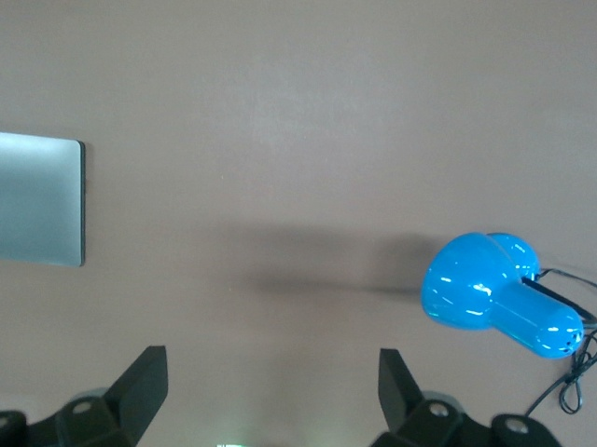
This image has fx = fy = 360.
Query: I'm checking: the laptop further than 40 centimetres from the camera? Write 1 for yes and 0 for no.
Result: 1
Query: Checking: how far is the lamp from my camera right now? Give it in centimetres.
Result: 36
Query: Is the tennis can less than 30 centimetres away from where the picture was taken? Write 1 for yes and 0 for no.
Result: Not found
